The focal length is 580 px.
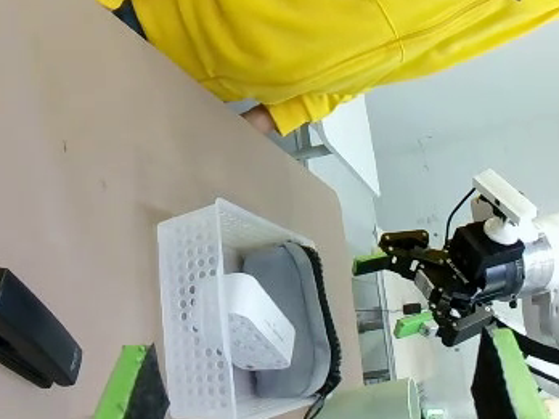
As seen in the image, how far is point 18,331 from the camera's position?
30.9 cm

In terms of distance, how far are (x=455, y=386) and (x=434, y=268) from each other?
2.153 m

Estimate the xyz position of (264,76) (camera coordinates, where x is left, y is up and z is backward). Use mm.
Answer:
(19, 171, -735)

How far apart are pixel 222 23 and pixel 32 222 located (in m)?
0.377

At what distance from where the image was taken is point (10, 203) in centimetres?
39.2

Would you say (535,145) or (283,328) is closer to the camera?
(283,328)

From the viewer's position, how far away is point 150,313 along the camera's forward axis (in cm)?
53.1

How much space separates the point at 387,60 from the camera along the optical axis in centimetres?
70.9

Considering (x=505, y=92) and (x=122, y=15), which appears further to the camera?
(x=505, y=92)

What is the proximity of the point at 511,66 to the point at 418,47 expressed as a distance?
249.9 centimetres

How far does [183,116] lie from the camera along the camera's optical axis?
66.5cm

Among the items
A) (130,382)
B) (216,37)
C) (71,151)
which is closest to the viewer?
(130,382)

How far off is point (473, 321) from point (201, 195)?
1.108 ft

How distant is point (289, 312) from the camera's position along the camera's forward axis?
0.691 metres

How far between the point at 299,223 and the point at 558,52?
2.449m

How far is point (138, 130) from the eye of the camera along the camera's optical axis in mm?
573

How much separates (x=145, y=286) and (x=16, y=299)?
22.9 cm

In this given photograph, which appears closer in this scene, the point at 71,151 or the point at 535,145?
the point at 71,151

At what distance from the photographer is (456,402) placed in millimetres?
2400

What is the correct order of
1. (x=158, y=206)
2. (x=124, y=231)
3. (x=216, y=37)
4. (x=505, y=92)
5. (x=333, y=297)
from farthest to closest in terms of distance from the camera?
(x=505, y=92) → (x=333, y=297) → (x=216, y=37) → (x=158, y=206) → (x=124, y=231)

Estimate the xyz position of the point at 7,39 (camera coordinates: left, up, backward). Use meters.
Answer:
(0.213, 0.130, -0.408)

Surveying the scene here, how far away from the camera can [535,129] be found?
10.809ft

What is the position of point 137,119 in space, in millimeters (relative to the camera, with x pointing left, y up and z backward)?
(144, 90, -573)
